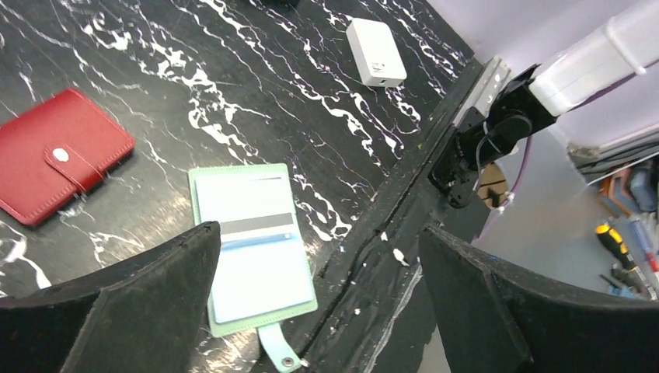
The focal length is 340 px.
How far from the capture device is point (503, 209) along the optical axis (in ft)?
1.737

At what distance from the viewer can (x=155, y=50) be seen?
1.177 ft

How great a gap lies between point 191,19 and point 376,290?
15.07 inches

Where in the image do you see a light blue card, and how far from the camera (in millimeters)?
(252,256), 322 millimeters

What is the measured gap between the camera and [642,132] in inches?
24.28

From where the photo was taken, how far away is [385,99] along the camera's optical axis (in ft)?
1.632

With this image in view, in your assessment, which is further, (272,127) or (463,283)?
(272,127)

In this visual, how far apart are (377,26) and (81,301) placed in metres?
0.538

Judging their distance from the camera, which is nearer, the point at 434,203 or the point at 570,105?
the point at 570,105

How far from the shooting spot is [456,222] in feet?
1.554

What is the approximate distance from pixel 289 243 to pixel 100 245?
16.5cm

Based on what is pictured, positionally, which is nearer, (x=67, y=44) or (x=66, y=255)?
(x=66, y=255)

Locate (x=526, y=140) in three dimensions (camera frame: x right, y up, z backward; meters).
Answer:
(0.387, 0.094, -0.634)

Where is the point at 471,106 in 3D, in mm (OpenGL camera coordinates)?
(259, 145, -586)

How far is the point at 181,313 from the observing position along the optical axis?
0.109 m

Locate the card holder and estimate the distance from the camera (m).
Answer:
(237, 171), 0.347 m

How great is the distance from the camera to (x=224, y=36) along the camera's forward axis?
405 millimetres

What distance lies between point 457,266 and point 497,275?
2.2 centimetres

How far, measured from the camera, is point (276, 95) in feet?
1.347
